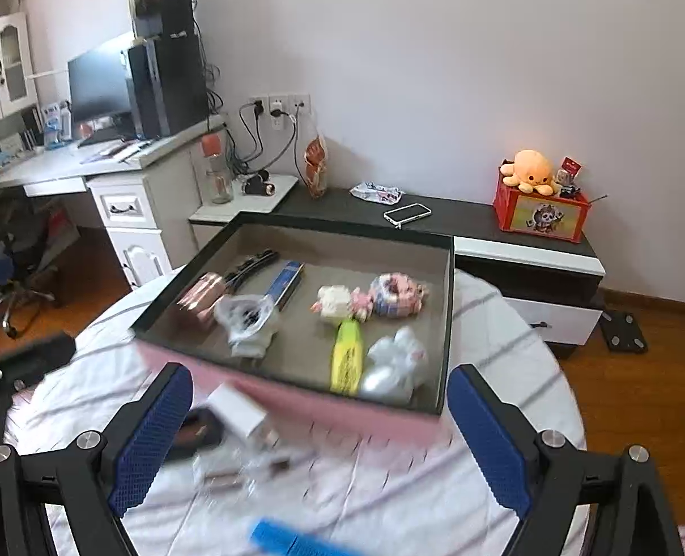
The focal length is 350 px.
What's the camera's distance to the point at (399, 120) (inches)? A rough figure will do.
around 46 inches
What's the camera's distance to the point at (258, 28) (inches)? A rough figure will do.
around 41 inches
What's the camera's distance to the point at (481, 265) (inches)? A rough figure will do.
around 40 inches
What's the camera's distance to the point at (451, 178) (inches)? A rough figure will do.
around 49 inches
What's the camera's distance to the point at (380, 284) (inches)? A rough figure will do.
around 15 inches
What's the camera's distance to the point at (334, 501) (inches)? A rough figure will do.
around 9 inches
